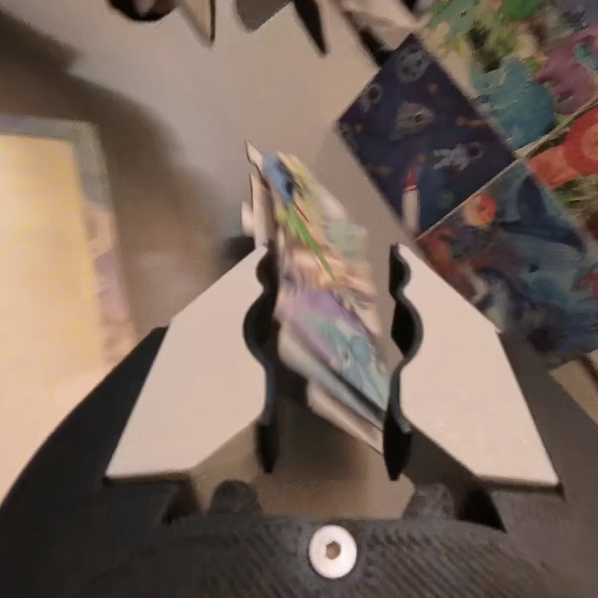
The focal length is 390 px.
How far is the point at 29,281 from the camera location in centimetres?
21.8

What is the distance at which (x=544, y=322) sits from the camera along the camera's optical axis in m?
0.292

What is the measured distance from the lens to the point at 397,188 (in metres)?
0.357

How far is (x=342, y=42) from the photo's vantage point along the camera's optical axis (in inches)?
19.16

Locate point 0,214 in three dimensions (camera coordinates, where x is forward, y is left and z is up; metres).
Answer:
(0.228, 0.161, 0.047)

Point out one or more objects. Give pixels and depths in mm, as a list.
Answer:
- picture-covered puzzle box (574, 194): 266 mm

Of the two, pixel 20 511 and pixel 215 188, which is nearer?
pixel 20 511

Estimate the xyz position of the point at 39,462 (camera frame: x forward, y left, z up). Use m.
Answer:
(0.070, 0.042, -0.026)

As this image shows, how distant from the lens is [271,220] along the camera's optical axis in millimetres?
195

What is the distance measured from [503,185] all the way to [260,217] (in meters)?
0.217

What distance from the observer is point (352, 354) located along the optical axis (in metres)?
0.168

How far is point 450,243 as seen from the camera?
0.332 meters

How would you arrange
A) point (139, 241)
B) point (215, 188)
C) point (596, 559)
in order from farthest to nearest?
point (215, 188), point (139, 241), point (596, 559)

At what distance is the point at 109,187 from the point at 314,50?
322 millimetres

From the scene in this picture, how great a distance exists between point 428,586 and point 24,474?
6.3 cm

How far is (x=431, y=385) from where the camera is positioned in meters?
0.077

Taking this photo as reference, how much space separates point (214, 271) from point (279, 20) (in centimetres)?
36.6
